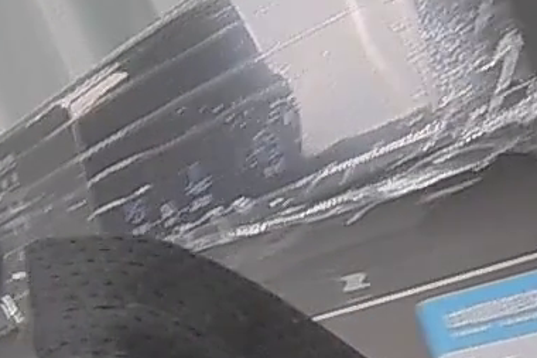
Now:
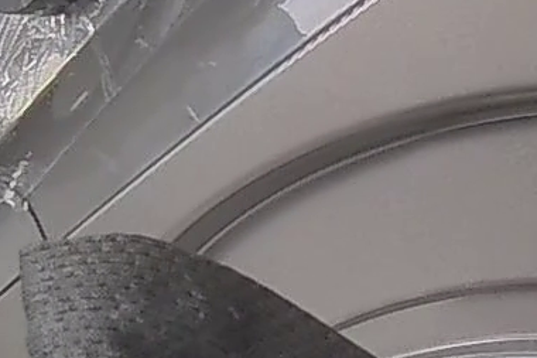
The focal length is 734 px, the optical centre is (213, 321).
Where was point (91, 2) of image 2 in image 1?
out of view
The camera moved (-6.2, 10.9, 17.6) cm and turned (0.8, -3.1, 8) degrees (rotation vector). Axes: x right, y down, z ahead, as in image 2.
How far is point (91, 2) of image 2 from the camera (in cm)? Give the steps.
In image 1: out of view, so can't triangulate
Estimated depth ≈ 19.8 cm
